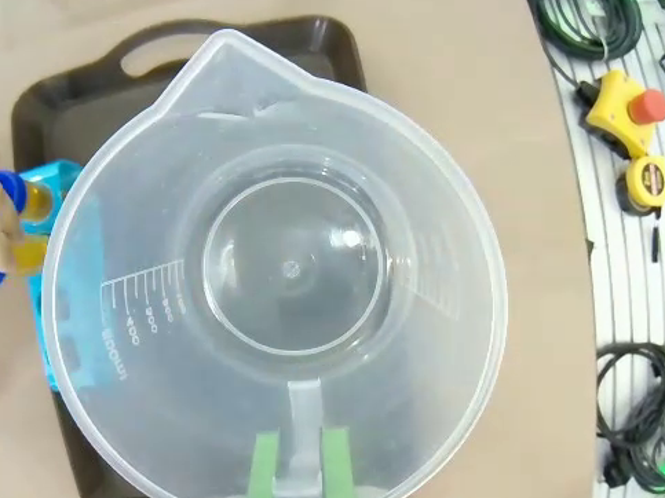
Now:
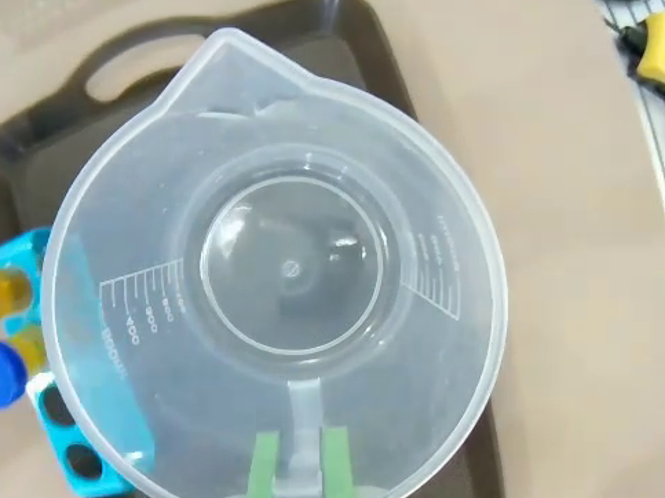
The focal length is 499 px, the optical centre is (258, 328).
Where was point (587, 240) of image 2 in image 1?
[506, 239]
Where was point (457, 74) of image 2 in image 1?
[413, 96]
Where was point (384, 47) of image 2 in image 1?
[355, 65]
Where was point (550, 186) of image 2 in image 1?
[478, 191]
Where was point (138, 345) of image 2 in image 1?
moved
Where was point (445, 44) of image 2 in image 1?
[407, 71]
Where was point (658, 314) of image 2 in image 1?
[569, 312]
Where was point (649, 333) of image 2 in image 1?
[559, 328]
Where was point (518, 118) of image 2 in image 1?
[458, 135]
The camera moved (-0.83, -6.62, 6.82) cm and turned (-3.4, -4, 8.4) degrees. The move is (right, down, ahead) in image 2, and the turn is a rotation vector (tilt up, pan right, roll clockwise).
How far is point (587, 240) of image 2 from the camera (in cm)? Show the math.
Same point in image 1: (506, 239)
Lens distortion: too large to triangulate
Depth by eye ≈ 28.4 cm
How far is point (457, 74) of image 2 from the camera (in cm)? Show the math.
Same point in image 1: (413, 96)
Lens distortion: too large to triangulate
Depth by eye ≈ 27.5 cm
